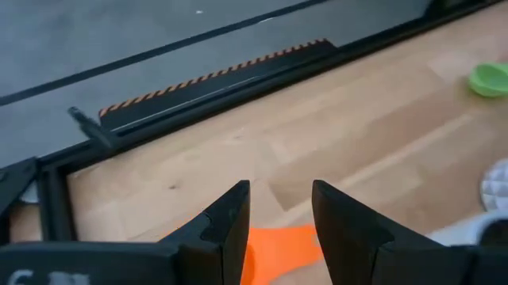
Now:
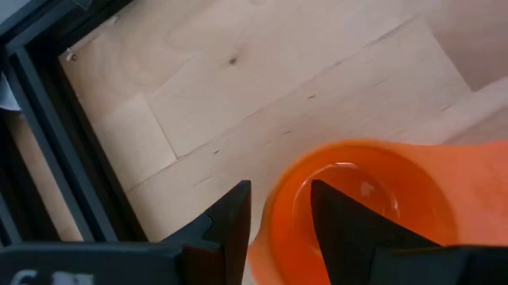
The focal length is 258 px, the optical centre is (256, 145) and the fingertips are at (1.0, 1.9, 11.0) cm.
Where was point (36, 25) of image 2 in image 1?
[69, 158]
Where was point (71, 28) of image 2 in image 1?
[85, 161]
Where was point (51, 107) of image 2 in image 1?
[59, 202]
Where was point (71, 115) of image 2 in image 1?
[66, 208]
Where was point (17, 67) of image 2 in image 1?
[46, 178]
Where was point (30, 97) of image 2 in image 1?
[48, 196]
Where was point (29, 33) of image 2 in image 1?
[62, 161]
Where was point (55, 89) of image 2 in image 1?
[63, 193]
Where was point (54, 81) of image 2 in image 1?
[64, 188]
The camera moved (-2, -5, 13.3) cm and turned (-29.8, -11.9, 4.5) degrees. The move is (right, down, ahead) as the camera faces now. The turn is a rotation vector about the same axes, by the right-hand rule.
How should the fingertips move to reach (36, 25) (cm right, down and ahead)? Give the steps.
Same point in image 1: (69, 158)
Lens distortion: small
Without the rotation = (69, 158) rotated by (29.8, 11.9, -4.5) degrees = (125, 34)
Parallax in x = 125 - 36 = 89 px
Pixels from centre = 125 - 256 = -131 px
Depth = (focal length × move right - pixels from centre × move ahead) / parallax = (258 × (-2) - (-131) × 13.3) / 89 = (-516 - (-1742.3)) / 89 = 1226.3 / 89 = 13.8 cm
Right of the camera ≈ -11.9 cm
Down from the camera ≈ -6.5 cm
Offset = (right, down, depth) - fingertips = (-11.9, -6.5, 13.8) - (1.0, 1.9, 11.0) = (-12.9, -8.4, 2.8) cm
If I closed now, would that point be between the fingertips? no
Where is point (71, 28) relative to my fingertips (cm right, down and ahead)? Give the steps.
Same point in image 1: (85, 161)
Lens distortion: small
Without the rotation = (85, 161) rotated by (29.8, 11.9, -4.5) degrees = (139, 36)
Parallax in x = 139 - 71 = 68 px
Pixels from centre = 139 - 256 = -117 px
Depth = (focal length × move right - pixels from centre × move ahead) / parallax = (258 × (-2) - (-117) × 13.3) / 68 = (-516 - (-1556.1)) / 68 = 1040.1 / 68 = 15.3 cm
Right of the camera ≈ -11.1 cm
Down from the camera ≈ -7.1 cm
Offset = (right, down, depth) - fingertips = (-11.1, -7.1, 15.3) - (1.0, 1.9, 11.0) = (-12.1, -9.0, 4.3) cm
If I closed now, would that point be between the fingertips? no
